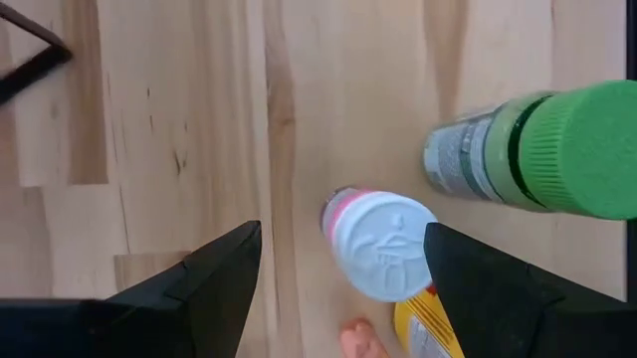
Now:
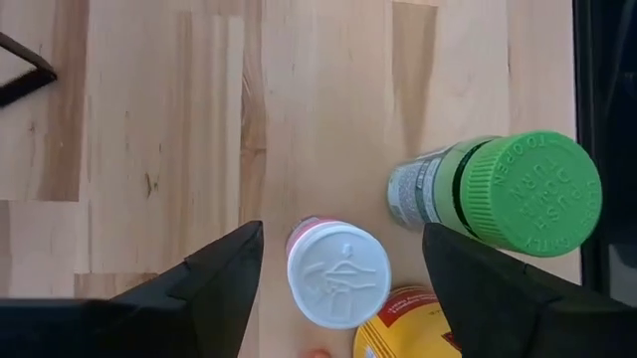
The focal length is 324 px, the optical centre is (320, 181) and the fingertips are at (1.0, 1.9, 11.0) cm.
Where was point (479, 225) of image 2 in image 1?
[543, 188]
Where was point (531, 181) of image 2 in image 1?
[605, 138]
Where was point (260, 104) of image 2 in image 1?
[285, 71]
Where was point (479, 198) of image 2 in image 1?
[544, 159]
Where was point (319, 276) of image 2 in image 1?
[370, 249]
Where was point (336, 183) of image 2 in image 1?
[369, 151]
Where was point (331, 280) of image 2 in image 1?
[383, 253]
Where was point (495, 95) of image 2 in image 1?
[536, 46]
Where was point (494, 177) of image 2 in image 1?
[564, 136]
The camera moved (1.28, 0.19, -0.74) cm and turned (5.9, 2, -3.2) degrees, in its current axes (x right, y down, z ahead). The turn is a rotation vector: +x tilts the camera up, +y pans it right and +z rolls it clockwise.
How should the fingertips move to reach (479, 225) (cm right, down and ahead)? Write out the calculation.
Match in image 1: (543, 188)
Lens distortion: small
With the camera's turn undone = (543, 188) rotated by (-5.9, -2, 3.2) degrees = (527, 233)
Shift in x = 527 - 479 = 48 px
Pixels from centre = 527 - 320 = 207 px
Depth = (focal length * move right - pixels from centre * move ahead) / shift = (324 * 1.28 - 207 * (-0.74)) / 48 = (414.72 - (-153.18)) / 48 = 567.9 / 48 = 11.8 cm
Right of the camera = (x - centre x) * depth / focal length = (479 - 320) * 11.8 / 324 = 5.8 cm
Down from the camera = (y - centre y) * depth / focal length = (225 - 181) * 11.8 / 324 = 1.6 cm
Offset = (right, down, depth) - fingertips = (5.8, 1.6, 11.8) - (1.0, 1.9, 11.0) = (4.8, -0.3, 0.8) cm
Would closing now pinch that exact spot? maybe
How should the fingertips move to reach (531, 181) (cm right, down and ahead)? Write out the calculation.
Match in image 1: (605, 138)
Lens distortion: small
With the camera's turn undone = (605, 138) rotated by (-5.9, -2, 3.2) degrees = (585, 187)
Shift in x = 585 - 531 = 54 px
Pixels from centre = 585 - 320 = 265 px
Depth = (focal length * move right - pixels from centre * move ahead) / shift = (324 * 1.28 - 265 * (-0.74)) / 54 = (414.72 - (-196.1)) / 54 = 610.82 / 54 = 11.3 cm
Right of the camera = (x - centre x) * depth / focal length = (531 - 320) * 11.3 / 324 = 7.4 cm
Down from the camera = (y - centre y) * depth / focal length = (181 - 181) * 11.3 / 324 = 0.0 cm
Offset = (right, down, depth) - fingertips = (7.4, 0.0, 11.3) - (1.0, 1.9, 11.0) = (6.4, -1.9, 0.3) cm
Would closing now pinch that exact spot? no
